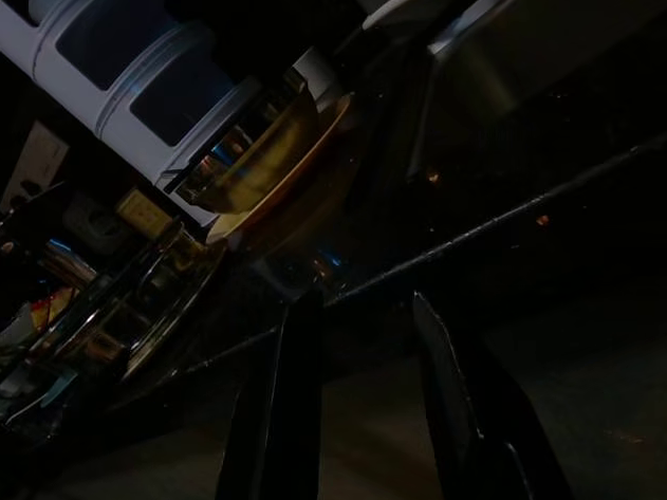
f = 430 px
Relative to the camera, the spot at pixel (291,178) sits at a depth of 37.7 centimeters.
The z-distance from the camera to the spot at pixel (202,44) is 60.6 centimeters.
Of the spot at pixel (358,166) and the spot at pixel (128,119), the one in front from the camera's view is the spot at pixel (358,166).
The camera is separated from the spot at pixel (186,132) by 62.4 centimeters.
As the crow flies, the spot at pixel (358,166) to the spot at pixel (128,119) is 42.1 centimeters.
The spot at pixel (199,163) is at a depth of 39.1 centimeters.
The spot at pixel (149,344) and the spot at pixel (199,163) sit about 16.7 centimeters from each other.
